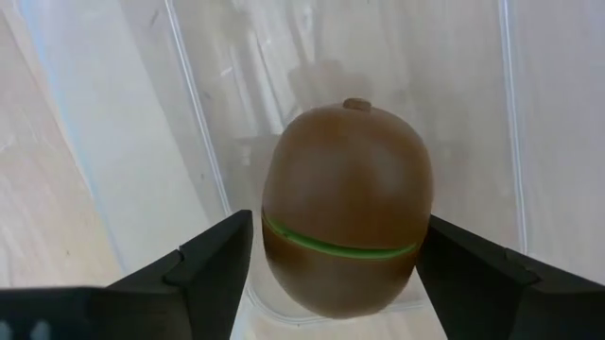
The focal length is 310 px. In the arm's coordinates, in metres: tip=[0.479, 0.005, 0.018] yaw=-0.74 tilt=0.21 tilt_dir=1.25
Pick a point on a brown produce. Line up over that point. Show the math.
Brown produce: at (347, 195)
Going straight down, the gripper lands at: (333, 226)
Error right in the picture ~ 0.004 m
Error up in the picture ~ 0.017 m
Picture right, in the arm's axes = (cos(yaw), sin(yaw)) = (cos(-0.74), sin(-0.74)) = (0.738, -0.674)
Picture up, in the arm's axes = (-sin(yaw), cos(yaw)) = (0.674, 0.738)
Move = error right * picture right + error up * picture up = 0.004 * (0.738, -0.674) + 0.017 * (0.674, 0.738) = (0.014, 0.010) m
New position = tip + move = (0.479, 0.005) + (0.014, 0.010) = (0.493, 0.015) m
Distance to move = sqrt(0.014**2 + 0.010**2) = 0.017 m
Lined up before moving (within 0.02 m)? 0.017 < 0.02, so yes
